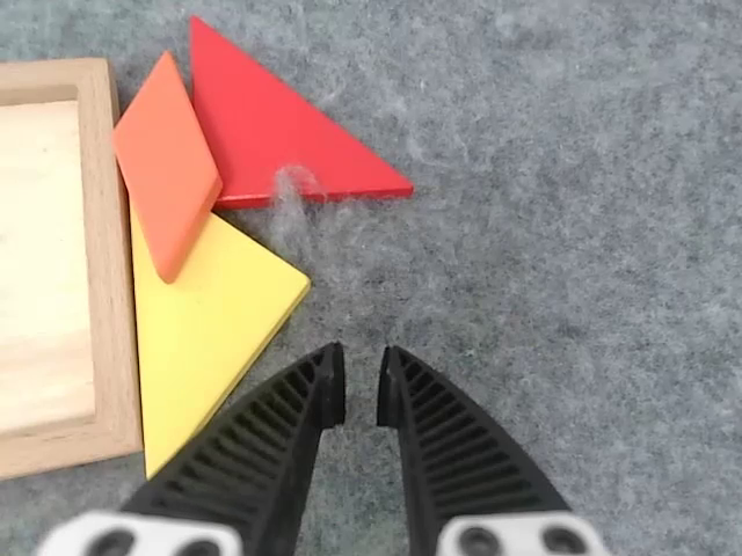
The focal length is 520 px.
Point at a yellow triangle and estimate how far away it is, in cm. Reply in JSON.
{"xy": [206, 323], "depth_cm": 14.6}
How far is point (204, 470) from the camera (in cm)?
8.7
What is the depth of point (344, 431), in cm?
15.2
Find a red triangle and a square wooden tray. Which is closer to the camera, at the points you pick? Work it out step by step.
Red triangle: pixel (261, 130), depth ≈ 16.8 cm
Square wooden tray: pixel (67, 336), depth ≈ 14.7 cm
Depths: 14.7 < 16.8
Closer: square wooden tray
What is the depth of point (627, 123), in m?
0.20
